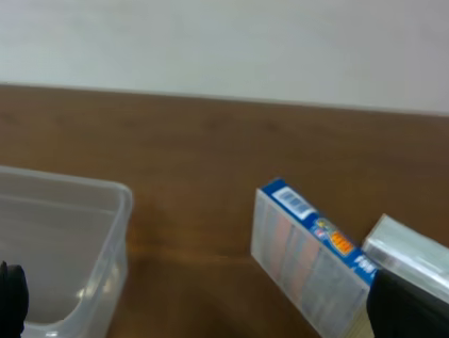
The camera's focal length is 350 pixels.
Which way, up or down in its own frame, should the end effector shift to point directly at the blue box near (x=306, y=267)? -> It's down.
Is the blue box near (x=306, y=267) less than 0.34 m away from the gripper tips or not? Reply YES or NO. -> YES
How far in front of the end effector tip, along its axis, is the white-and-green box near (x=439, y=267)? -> I'd say 0.180 m.
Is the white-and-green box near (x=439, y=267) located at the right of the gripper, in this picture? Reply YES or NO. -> YES
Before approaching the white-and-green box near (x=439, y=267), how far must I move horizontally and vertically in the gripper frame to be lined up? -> You'd move 0.224 m right and 0.142 m down.
